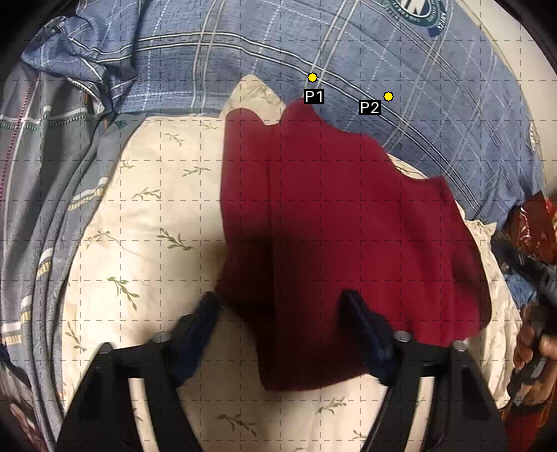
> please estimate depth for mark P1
The distance from the camera to mark P1 is 0.212m.
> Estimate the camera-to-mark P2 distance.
The camera is separated from mark P2 by 0.229m.
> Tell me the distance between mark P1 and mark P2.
Measured point to point, mark P1 and mark P2 are 0.114m apart.
